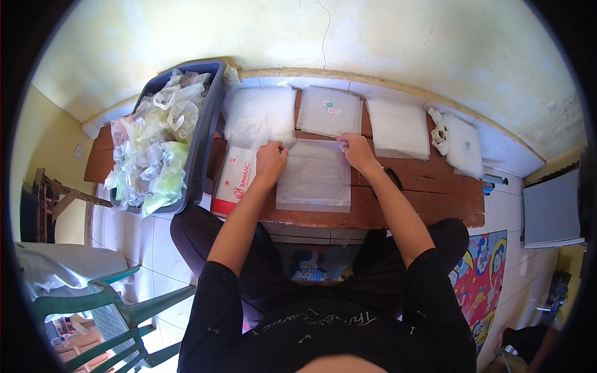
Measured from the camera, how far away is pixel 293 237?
778 mm

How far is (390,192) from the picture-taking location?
0.373m

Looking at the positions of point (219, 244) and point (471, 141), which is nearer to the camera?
point (219, 244)

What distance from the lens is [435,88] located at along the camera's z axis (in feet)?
1.621

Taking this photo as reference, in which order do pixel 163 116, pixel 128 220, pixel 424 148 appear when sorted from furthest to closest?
pixel 128 220 > pixel 424 148 > pixel 163 116

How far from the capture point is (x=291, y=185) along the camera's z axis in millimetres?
512

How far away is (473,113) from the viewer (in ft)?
1.683

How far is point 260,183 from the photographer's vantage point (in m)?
0.411

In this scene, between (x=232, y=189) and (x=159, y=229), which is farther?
(x=159, y=229)

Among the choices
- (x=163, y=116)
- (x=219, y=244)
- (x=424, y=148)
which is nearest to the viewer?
(x=219, y=244)

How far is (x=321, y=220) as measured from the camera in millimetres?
498

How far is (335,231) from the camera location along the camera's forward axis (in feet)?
2.576

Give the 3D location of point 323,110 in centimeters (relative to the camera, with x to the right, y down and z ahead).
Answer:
(7.0, -25.8, 54.7)

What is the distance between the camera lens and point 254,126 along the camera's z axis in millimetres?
534

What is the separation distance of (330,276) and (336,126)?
0.576 metres

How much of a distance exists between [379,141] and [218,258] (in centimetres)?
51.2

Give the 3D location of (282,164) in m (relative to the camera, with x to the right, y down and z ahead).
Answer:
(-0.045, -0.072, 0.463)

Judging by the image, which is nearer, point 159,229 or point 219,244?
point 219,244

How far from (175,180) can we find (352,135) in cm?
43.6

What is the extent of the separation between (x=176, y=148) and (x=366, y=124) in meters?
0.529

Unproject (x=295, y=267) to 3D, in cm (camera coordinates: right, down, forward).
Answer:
(-2.5, 30.7, 75.6)

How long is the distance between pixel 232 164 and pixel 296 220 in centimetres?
23.6

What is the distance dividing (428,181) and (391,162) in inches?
5.82
